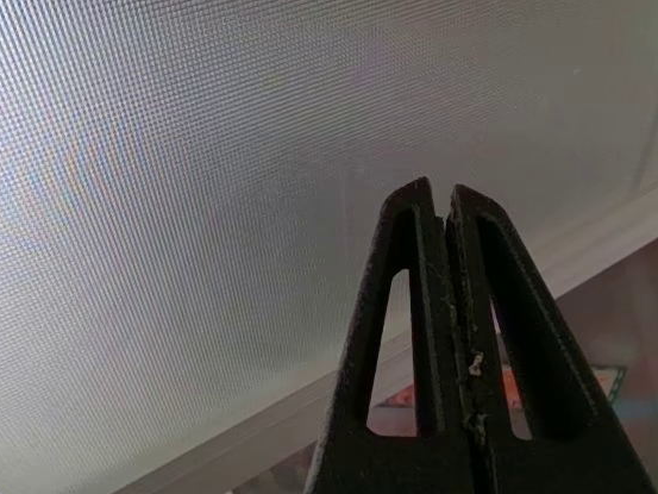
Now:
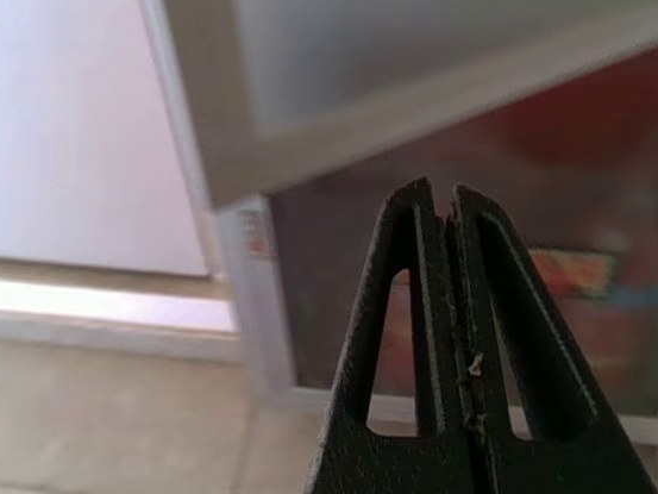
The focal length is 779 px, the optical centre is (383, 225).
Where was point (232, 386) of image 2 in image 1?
hidden
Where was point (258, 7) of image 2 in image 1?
out of view
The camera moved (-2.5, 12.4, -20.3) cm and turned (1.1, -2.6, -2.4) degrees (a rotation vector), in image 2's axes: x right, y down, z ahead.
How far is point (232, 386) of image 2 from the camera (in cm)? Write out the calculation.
Same point in image 1: hidden, so can't triangulate
Depth ~ 146.9 cm
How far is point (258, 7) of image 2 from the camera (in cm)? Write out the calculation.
Same point in image 1: out of view, so can't triangulate
Depth ~ 35.4 cm
